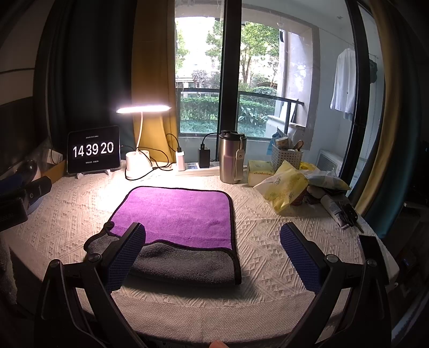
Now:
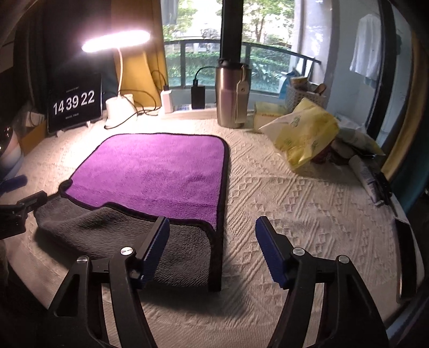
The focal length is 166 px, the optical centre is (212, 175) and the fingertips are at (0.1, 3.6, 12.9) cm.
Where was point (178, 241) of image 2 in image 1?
[213, 259]
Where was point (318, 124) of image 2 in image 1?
[293, 182]
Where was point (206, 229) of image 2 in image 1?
[227, 252]
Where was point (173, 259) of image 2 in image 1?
[212, 269]
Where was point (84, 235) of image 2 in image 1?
[145, 262]
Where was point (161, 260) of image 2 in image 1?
[206, 270]
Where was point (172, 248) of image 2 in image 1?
[210, 263]
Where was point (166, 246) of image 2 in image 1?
[206, 263]
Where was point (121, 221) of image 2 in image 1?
[171, 251]
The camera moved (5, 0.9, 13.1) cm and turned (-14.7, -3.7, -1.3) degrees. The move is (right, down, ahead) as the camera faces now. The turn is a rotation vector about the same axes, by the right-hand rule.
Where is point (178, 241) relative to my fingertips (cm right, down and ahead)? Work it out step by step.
In image 1: (213, 259)
Lens distortion: small
With the camera's turn undone = (213, 259) rotated by (14.7, 3.7, 1.3) degrees = (222, 211)
Parallax in x = 222 - 178 = 44 px
Pixels from centre = 222 - 212 = 10 px
Depth = (focal length × move right - pixels from centre × move ahead) / parallax = (166 × 5 - 10 × 13.1) / 44 = (830 - 131) / 44 = 699 / 44 = 15.9 cm
Right of the camera ≈ -3.5 cm
Down from the camera ≈ 6.8 cm
From the fingertips = (right, down, depth) - fingertips = (-3.5, 6.8, 15.9) - (0.1, 3.6, 12.9) = (-3.6, 3.2, 3.0) cm
If I closed now, would that point be between the fingertips? no
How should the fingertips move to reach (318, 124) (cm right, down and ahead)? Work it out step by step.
In image 1: (293, 182)
Lens distortion: too large to triangulate
Estimated depth ≈ 21.3 cm
Right of the camera ≈ 16.6 cm
Down from the camera ≈ -7.9 cm
From the fingertips = (right, down, depth) - fingertips = (16.6, -7.9, 21.3) - (0.1, 3.6, 12.9) = (16.5, -11.5, 8.4) cm
If I closed now, would that point be between the fingertips? no
